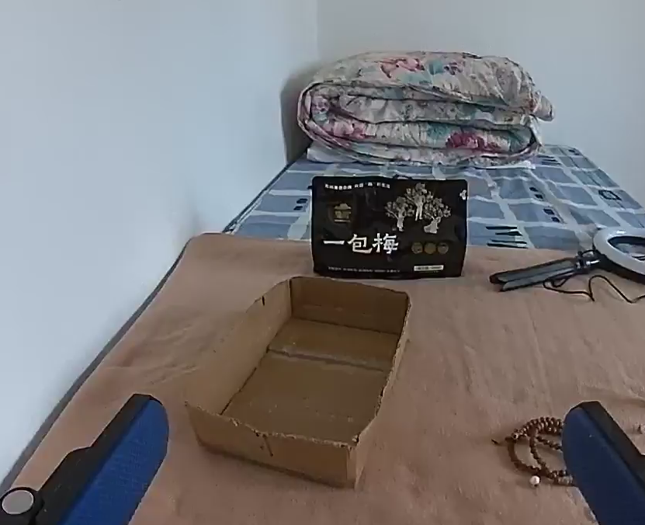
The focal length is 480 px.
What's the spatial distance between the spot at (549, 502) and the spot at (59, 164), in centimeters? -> Approx. 60.8 cm.
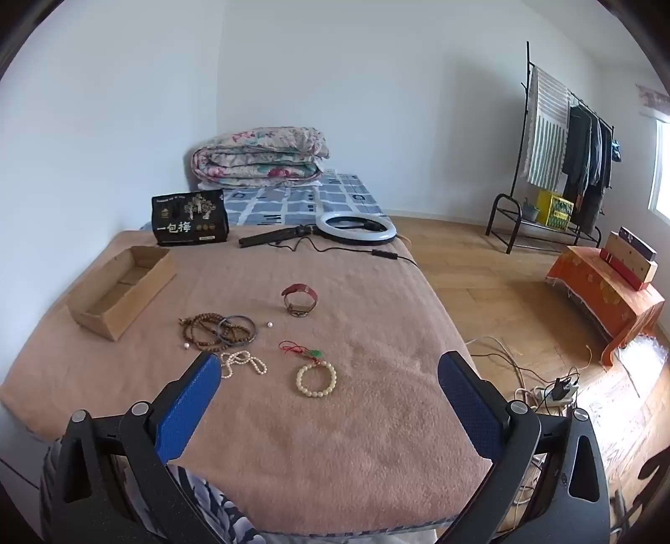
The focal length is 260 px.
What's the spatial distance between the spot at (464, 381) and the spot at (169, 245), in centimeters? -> Approx. 79.1 cm.
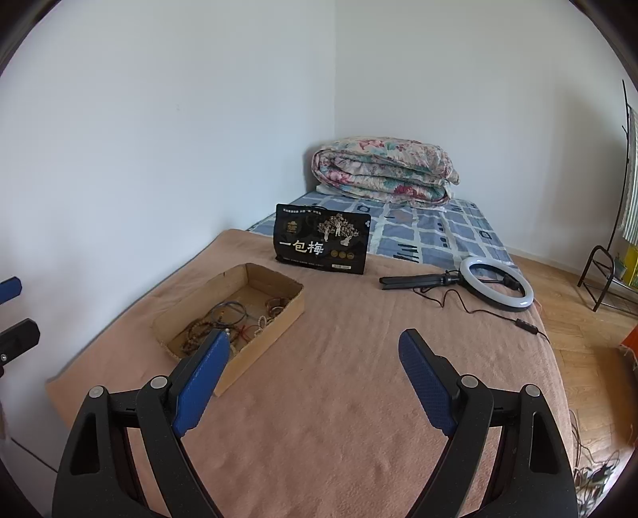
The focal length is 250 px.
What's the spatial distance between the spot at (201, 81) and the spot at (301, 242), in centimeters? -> Approx. 54.1 cm.
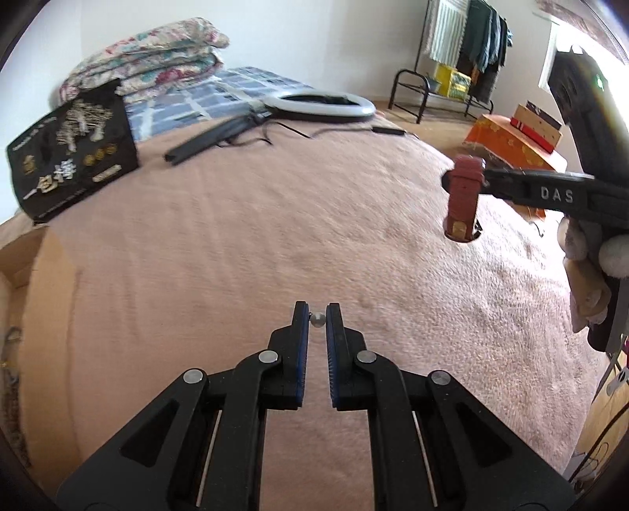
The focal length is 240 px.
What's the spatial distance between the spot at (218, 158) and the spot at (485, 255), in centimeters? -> Approx. 35.8 cm.
